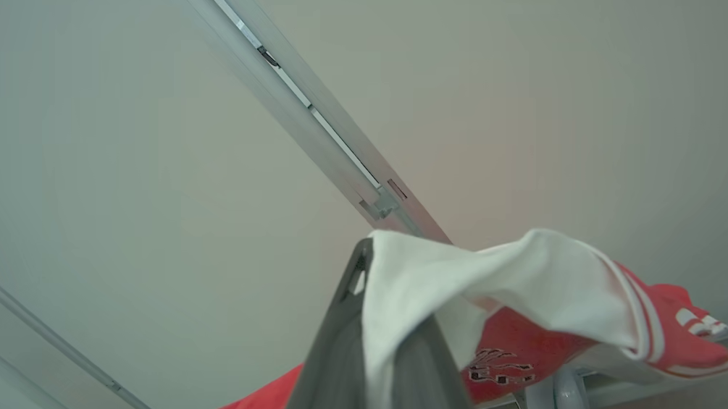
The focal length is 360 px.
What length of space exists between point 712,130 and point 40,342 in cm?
137.9

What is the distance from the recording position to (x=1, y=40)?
0.52 meters

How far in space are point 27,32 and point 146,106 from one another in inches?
7.97

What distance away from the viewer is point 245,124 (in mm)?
499

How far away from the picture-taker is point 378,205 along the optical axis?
51.1cm

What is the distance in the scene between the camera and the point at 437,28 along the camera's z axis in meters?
0.39

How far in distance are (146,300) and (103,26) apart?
538 millimetres

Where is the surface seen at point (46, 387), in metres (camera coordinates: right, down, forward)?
(-0.802, 0.462, 0.855)

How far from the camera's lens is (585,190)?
16.93 inches

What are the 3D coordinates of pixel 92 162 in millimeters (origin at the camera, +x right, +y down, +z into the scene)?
(-457, -71, 597)

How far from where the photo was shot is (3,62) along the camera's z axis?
53.8cm

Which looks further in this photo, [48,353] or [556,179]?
[48,353]

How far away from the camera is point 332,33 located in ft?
1.39

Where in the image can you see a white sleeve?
(540, 276)

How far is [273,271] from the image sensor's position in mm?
622

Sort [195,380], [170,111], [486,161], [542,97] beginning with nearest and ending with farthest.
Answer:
1. [542,97]
2. [486,161]
3. [170,111]
4. [195,380]

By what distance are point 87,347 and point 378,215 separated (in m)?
0.93

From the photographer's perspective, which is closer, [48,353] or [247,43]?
[247,43]
